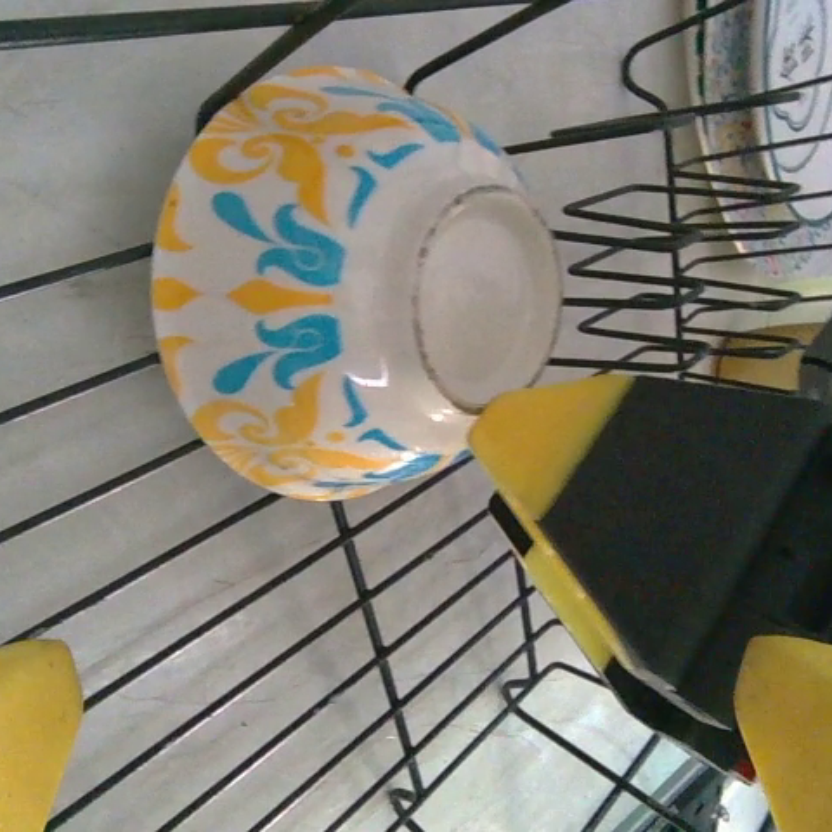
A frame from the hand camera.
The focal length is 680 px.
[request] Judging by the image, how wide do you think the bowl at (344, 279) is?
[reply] Looks like 3.9 inches.
